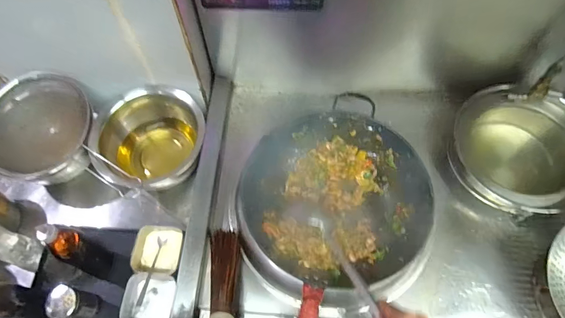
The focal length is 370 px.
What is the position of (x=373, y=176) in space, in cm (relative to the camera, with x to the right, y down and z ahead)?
(20.5, 3.9, 84.4)

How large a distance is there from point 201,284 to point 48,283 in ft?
1.177

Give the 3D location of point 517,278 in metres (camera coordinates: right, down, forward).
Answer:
(0.497, 0.253, 0.804)

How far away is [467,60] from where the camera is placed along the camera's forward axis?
0.950m

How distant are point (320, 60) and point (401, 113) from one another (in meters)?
0.325

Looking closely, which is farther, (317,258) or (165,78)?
(165,78)

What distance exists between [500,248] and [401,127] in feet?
1.180

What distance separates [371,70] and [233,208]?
1.893ft

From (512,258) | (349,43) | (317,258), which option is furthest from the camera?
(349,43)

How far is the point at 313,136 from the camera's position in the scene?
0.854 metres

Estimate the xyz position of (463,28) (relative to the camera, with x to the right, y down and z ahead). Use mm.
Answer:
(453, -327, 959)

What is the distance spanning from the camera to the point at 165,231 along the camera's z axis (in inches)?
33.56

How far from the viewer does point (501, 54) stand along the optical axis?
35.47 inches

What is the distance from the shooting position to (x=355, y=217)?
0.833 meters

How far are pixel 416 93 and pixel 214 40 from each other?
55.1 centimetres

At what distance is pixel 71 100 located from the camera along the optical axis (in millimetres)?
889

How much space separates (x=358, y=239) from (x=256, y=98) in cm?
46.7

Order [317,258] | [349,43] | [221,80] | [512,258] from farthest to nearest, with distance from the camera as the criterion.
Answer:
1. [349,43]
2. [221,80]
3. [512,258]
4. [317,258]

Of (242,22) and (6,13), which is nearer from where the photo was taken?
(6,13)

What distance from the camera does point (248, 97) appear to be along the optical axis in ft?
3.291

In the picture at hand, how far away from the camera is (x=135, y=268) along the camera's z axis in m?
0.802

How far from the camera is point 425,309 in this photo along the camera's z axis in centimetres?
76.1

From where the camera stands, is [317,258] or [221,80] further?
[221,80]
